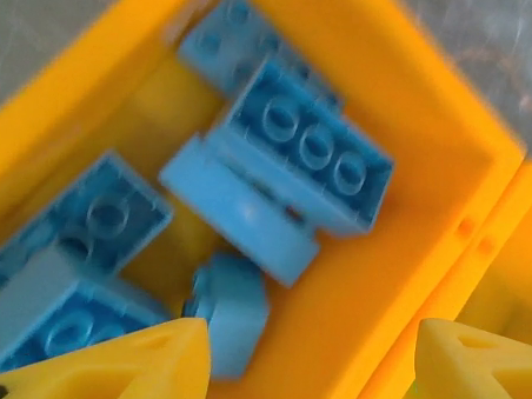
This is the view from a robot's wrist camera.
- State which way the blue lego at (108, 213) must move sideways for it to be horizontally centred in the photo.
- Right
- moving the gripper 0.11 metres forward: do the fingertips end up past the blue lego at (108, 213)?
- Yes
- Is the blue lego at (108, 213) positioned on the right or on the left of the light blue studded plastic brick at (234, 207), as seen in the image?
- Left
